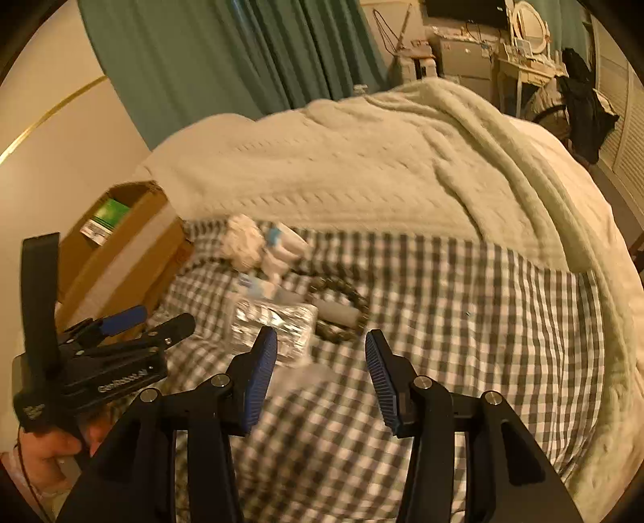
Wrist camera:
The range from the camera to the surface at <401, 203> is 0.288 meters.
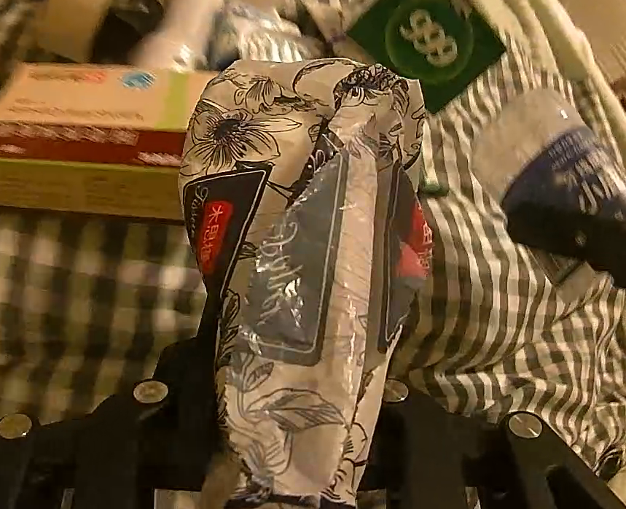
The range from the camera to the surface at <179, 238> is 0.182 meters.
